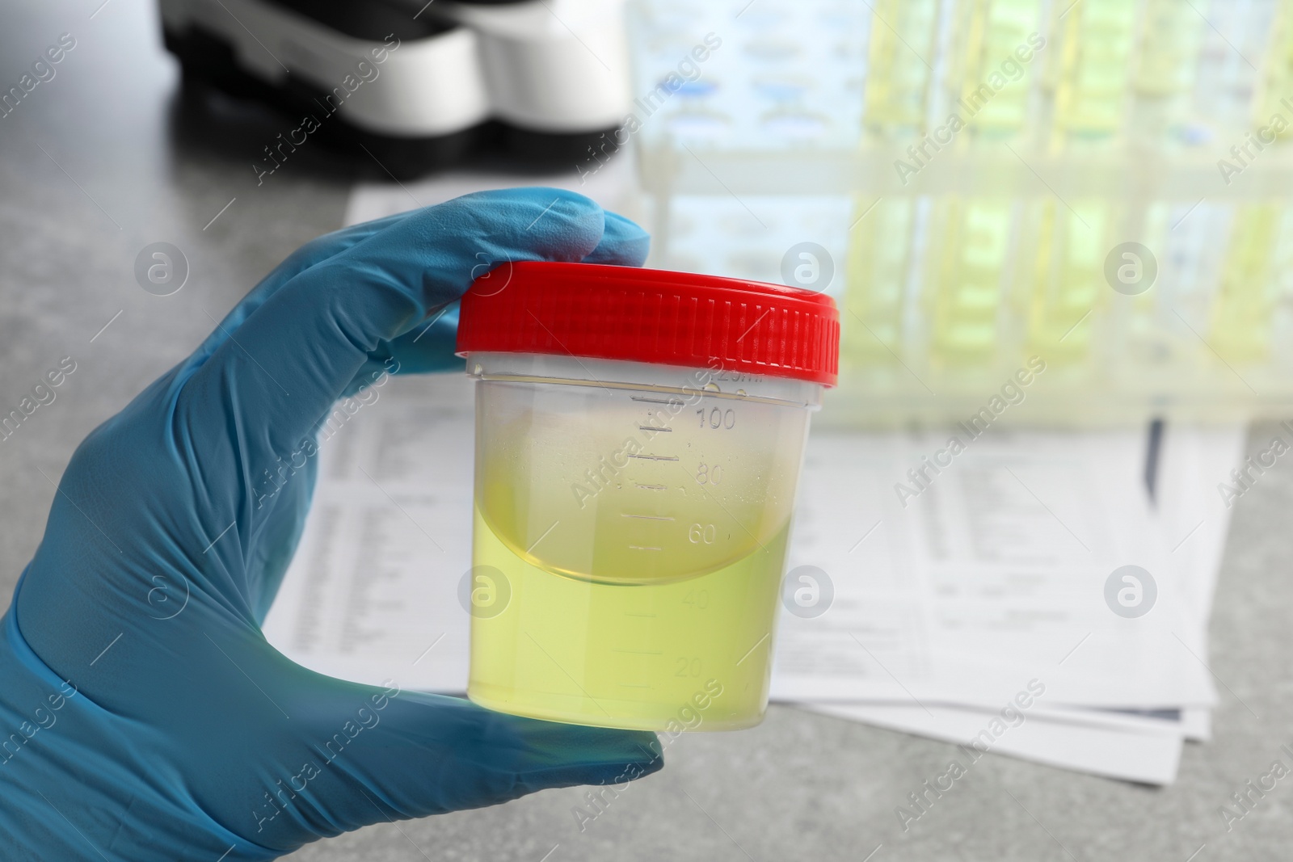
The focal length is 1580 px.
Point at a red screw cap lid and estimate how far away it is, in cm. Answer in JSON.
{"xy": [652, 319], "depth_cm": 24.7}
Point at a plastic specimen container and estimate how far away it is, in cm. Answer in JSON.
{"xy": [637, 487], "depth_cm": 25.3}
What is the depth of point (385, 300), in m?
0.284
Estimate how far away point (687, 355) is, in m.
0.247
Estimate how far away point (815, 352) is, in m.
0.258
